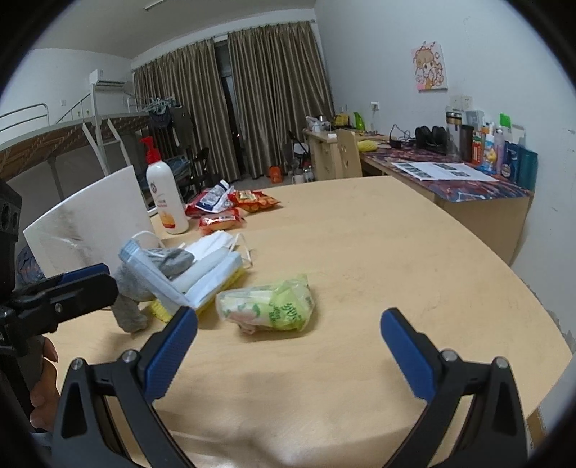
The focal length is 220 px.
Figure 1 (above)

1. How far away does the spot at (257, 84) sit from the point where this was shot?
approx. 8.7 ft
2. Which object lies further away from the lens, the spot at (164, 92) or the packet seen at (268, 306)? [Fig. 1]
the spot at (164, 92)
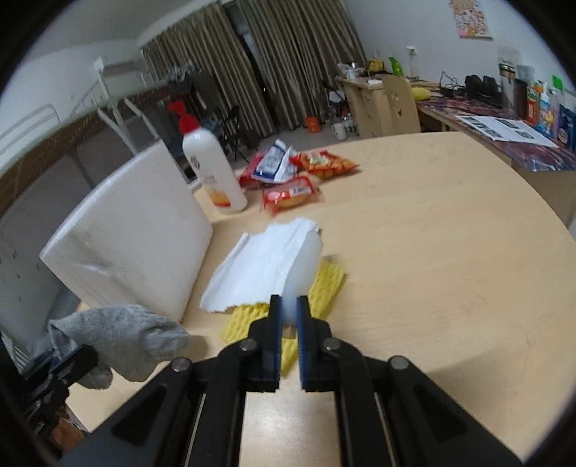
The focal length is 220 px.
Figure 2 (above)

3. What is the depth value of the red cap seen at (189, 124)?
approx. 0.8 ft
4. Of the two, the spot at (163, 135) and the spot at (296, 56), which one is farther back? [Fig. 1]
the spot at (163, 135)
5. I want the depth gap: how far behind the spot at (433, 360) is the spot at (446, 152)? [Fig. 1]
approx. 2.1 ft
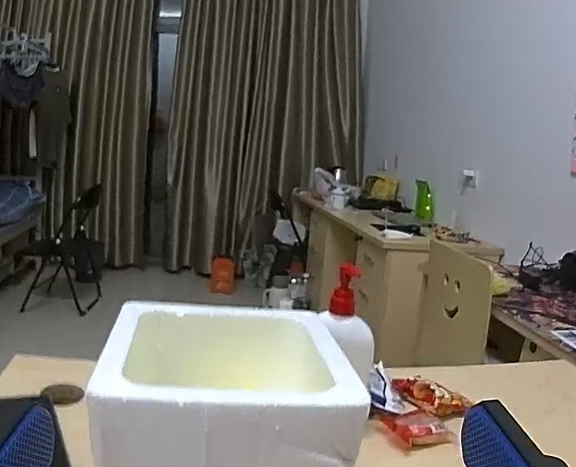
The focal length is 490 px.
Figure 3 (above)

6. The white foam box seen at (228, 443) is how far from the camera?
approx. 0.9 ft
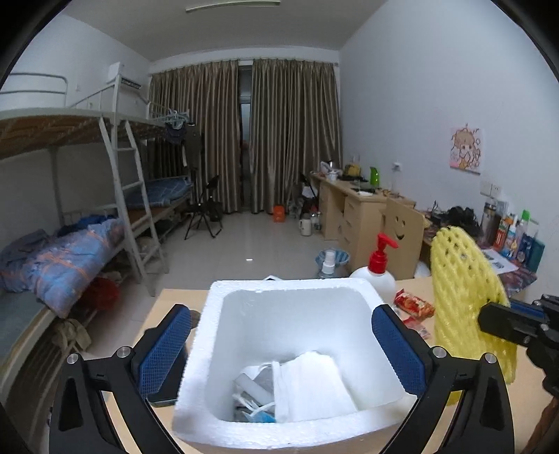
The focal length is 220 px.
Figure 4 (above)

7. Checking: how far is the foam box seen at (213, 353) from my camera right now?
approx. 0.5 ft
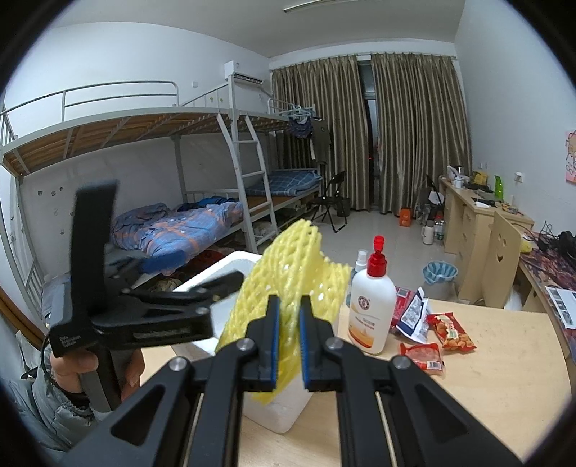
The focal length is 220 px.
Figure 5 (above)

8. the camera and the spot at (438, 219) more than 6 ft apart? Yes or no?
yes
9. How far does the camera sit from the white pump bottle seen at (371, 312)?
approx. 0.9 ft
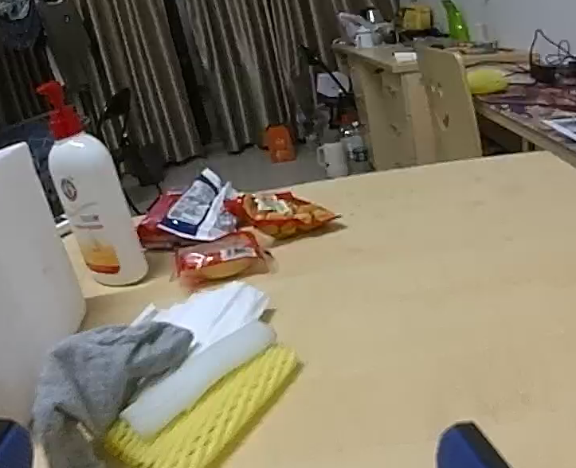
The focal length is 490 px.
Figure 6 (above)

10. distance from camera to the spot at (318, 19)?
approx. 10.7 ft
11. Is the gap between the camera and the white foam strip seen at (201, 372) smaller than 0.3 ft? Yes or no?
no
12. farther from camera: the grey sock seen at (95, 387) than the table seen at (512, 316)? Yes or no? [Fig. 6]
no
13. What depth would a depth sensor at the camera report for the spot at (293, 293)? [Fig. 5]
approx. 0.4 ft
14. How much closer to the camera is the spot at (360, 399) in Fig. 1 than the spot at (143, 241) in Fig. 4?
5.4 ft
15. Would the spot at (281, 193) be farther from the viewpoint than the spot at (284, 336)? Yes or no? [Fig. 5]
yes
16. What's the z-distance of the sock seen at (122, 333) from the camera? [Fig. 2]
approx. 0.4 ft
